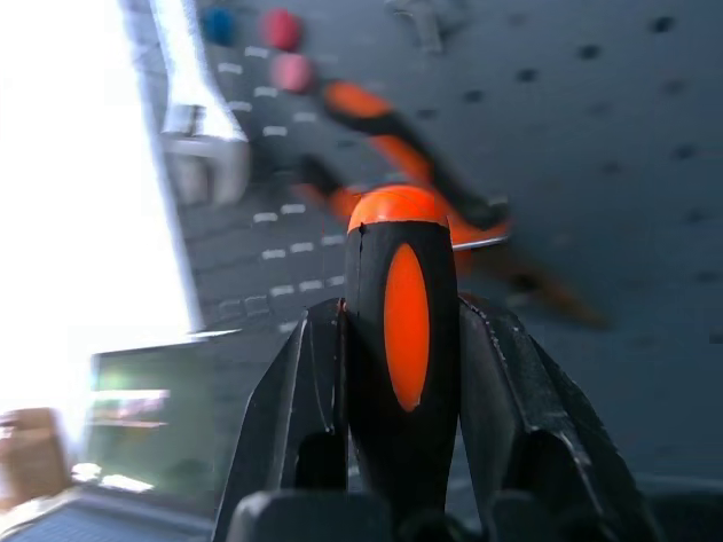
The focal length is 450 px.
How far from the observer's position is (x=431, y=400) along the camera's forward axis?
0.083 meters

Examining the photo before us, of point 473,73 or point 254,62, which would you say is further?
point 254,62

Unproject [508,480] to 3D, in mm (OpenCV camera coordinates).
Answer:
(21, 31, 65)

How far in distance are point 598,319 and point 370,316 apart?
152 millimetres

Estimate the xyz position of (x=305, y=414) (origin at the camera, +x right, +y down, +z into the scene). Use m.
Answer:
(-0.008, 0.021, 0.065)

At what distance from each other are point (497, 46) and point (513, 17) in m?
0.012

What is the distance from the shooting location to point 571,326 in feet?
0.664

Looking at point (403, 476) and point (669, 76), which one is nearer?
point (403, 476)

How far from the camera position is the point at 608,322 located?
0.641 ft

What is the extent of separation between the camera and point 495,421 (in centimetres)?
7.0

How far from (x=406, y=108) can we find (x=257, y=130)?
107 mm

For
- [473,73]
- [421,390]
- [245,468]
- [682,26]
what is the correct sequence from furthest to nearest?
[473,73] → [682,26] → [421,390] → [245,468]

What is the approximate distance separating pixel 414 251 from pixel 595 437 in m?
0.043

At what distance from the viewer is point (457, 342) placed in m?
0.087

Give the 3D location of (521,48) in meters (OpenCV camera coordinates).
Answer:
(0.068, -0.094, 0.189)

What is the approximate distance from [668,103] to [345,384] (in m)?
0.171

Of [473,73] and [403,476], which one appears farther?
[473,73]

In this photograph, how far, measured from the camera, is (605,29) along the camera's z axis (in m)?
0.173

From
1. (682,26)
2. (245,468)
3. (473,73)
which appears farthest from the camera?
(473,73)

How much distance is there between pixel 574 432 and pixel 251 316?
293mm

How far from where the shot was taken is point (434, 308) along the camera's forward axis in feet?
0.280

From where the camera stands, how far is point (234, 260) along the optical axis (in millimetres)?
332

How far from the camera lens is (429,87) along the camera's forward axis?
212mm
